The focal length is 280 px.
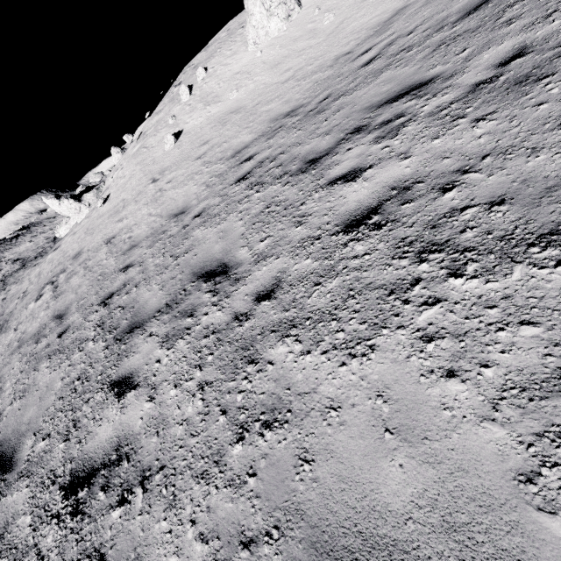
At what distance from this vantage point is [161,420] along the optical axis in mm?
2908

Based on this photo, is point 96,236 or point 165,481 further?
point 96,236

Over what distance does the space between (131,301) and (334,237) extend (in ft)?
14.0

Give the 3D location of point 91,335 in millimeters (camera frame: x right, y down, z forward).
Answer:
(-3625, 1051, 5383)

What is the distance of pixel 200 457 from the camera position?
2.35 meters

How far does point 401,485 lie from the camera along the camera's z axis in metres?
1.49

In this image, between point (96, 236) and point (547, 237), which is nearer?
point (547, 237)

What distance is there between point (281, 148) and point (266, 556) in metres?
6.42

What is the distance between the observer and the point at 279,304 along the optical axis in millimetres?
3041

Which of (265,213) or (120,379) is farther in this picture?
(265,213)

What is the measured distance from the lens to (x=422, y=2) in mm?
7137

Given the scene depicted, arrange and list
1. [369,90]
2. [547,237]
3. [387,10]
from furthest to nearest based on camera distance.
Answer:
[387,10]
[369,90]
[547,237]

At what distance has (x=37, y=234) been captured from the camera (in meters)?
33.8

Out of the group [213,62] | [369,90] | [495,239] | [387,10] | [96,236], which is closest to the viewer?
[495,239]

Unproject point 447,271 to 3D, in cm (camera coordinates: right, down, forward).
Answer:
(126, -7, 212)

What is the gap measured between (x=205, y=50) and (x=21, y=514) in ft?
70.1

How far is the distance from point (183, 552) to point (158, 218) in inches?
311

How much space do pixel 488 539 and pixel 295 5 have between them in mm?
17136

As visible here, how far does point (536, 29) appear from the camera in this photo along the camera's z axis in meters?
3.49

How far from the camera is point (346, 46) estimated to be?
859 cm

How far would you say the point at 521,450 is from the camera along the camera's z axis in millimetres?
1312

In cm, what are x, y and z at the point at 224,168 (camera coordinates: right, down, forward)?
(-157, -314, 789)

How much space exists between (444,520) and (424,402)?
537mm
